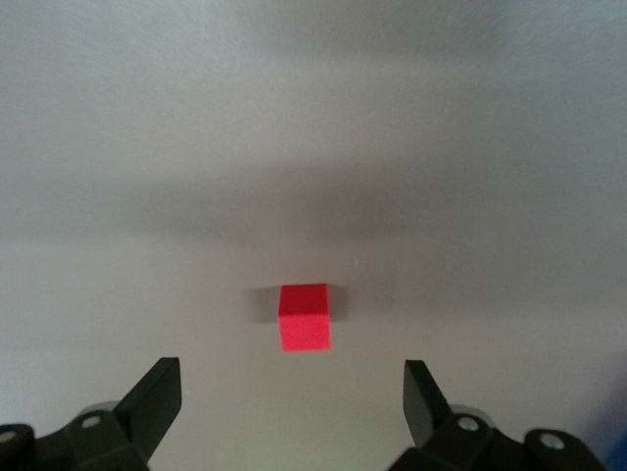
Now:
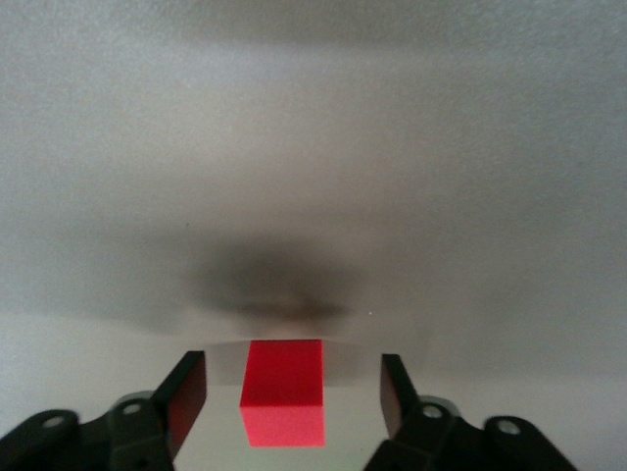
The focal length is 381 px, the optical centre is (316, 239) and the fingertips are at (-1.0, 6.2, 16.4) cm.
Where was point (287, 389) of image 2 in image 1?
[307, 306]
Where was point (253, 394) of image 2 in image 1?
[286, 308]
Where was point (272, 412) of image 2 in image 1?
[298, 320]
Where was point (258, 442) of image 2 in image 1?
[288, 344]
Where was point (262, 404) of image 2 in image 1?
[292, 314]
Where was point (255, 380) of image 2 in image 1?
[286, 301]
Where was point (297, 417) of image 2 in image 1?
[314, 324]
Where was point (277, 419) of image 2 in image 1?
[301, 325]
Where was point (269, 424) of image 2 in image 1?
[296, 329]
